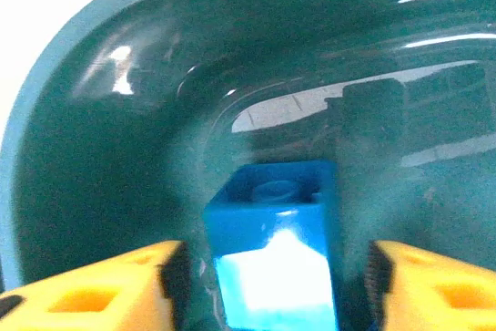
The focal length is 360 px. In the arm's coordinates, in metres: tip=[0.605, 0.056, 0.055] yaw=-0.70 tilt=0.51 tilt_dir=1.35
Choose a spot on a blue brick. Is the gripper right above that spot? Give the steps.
Blue brick: at (277, 247)
Going straight down, the gripper lands at: (280, 257)
Error right in the image ≈ -0.001 m
Error up in the image ≈ 0.002 m
Image right, in the arm's axes = (cos(yaw), sin(yaw)) = (cos(-0.70), sin(-0.70)) = (0.765, -0.644)
Image up, in the arm's axes = (-sin(yaw), cos(yaw)) = (0.644, 0.765)
Move = error right × image right + error up × image up = -0.001 × (0.765, -0.644) + 0.002 × (0.644, 0.765) = (0.001, 0.002) m
Goal = tip + move = (0.605, 0.056) + (0.001, 0.002) = (0.606, 0.058) m
Length of the move = √(0.001² + 0.002²) = 0.002 m
Lined up (within 0.02 m)? 0.002 < 0.02, so yes
